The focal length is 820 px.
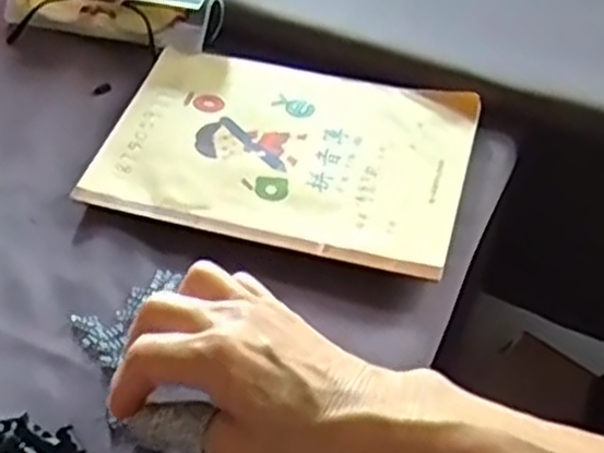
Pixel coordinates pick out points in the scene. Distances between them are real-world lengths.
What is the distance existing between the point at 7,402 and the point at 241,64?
26.1cm

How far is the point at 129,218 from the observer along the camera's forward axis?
456 mm

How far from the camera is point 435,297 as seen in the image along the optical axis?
42.5cm

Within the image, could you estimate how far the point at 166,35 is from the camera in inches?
22.42

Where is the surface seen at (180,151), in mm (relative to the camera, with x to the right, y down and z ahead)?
(-72, -45, 488)

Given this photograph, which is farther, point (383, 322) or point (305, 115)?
point (305, 115)

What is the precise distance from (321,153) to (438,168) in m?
0.069

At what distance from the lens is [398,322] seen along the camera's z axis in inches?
16.60

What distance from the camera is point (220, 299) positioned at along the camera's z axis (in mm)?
368

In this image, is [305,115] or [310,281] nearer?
[310,281]

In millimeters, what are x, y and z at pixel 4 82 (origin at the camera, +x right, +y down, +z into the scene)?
(-199, -97, 547)

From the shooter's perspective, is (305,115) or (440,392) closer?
(440,392)

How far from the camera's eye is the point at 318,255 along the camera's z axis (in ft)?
1.433

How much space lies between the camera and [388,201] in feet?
1.516

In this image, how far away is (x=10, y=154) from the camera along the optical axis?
0.502m

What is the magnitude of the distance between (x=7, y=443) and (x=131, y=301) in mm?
94

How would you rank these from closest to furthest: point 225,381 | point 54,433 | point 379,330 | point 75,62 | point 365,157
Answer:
point 225,381 → point 54,433 → point 379,330 → point 365,157 → point 75,62

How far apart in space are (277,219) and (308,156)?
5.4 centimetres

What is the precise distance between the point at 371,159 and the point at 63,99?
0.208 meters

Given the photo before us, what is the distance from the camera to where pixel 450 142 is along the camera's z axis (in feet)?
1.625

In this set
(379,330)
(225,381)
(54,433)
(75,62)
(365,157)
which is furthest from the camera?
(75,62)

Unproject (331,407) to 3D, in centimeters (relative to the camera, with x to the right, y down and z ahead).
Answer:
(1.2, 7.1, 31.9)

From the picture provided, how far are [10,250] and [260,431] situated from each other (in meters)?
0.201
